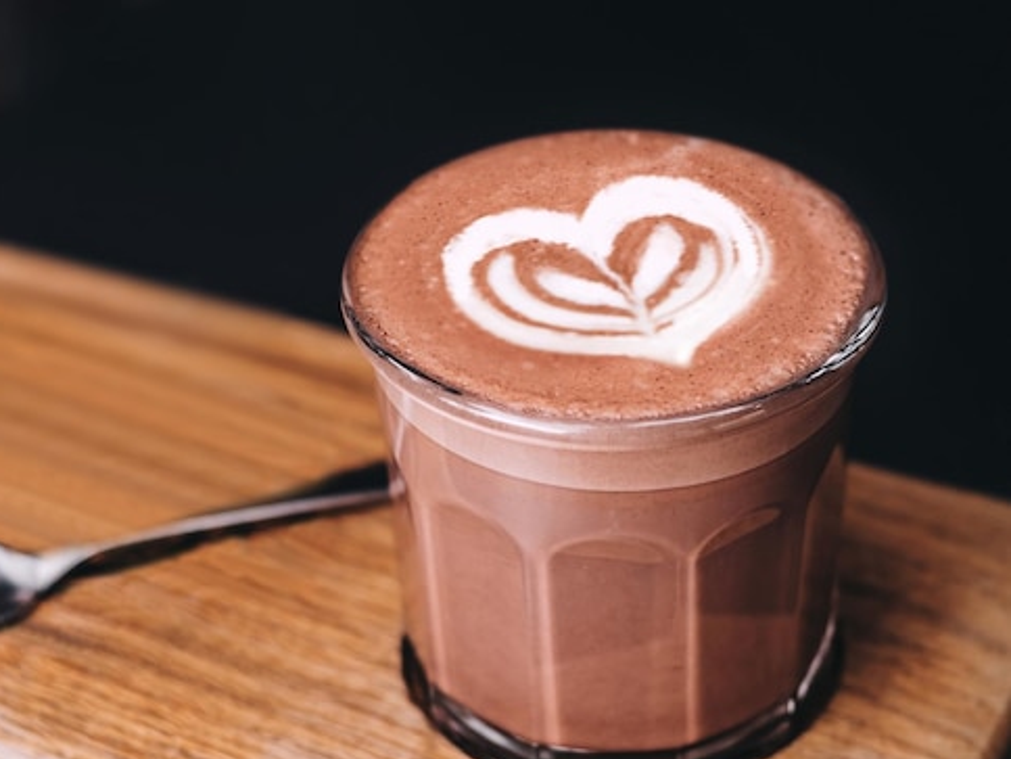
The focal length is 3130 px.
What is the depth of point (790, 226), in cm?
50.0
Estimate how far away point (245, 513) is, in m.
0.571
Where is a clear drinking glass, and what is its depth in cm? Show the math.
Pixel: (619, 573)
Endpoints: (402, 569), (832, 578)
Size in pixels = √((832 - 402)² + (578 - 569)²) = 430 px
Real size ≈ 6.9 cm
Distance = focal length · real size / size in pixels = 3130 · 6.9 / 430 = 50.2 cm
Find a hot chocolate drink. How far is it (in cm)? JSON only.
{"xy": [615, 446], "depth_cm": 46.8}
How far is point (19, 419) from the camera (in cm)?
60.3
